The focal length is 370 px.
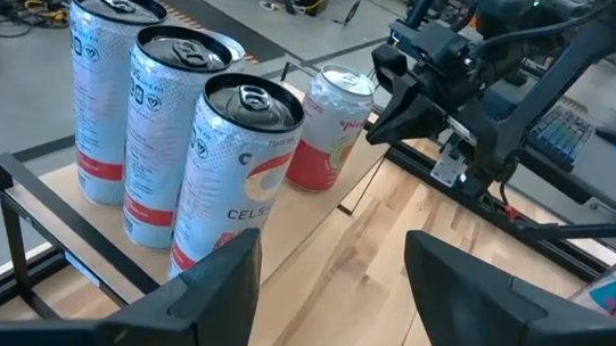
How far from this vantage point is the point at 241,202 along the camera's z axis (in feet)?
0.659

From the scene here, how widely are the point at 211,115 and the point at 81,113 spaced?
13.0 centimetres

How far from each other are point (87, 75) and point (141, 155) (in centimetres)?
6.0

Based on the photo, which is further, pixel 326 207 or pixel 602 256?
pixel 602 256

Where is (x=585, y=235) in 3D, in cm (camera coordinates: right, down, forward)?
(50.5, 11.3, 67.3)

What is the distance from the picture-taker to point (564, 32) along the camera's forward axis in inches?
16.13

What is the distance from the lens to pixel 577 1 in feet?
1.469

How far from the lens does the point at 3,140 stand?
155.8cm

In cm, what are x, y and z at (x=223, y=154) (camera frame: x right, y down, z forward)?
(-4.2, -0.9, 18.1)

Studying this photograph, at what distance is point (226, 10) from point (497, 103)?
322.9 cm

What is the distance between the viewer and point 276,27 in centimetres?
369.3

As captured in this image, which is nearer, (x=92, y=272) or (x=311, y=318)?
(x=92, y=272)

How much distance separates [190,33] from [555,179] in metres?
1.009

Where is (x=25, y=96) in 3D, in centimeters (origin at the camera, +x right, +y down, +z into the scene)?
(-142.2, -38.7, 181.7)

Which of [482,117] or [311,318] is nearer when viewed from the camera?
[482,117]

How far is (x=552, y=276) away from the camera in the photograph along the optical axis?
68.5 cm

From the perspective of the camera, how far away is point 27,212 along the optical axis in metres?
0.272

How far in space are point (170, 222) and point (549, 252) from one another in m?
0.742

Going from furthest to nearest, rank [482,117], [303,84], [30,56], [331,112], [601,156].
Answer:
[303,84] → [30,56] → [601,156] → [482,117] → [331,112]

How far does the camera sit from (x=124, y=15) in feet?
0.728

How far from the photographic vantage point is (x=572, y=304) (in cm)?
6.4

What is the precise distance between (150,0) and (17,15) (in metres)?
2.849

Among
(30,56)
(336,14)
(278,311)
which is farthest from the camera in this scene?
(336,14)
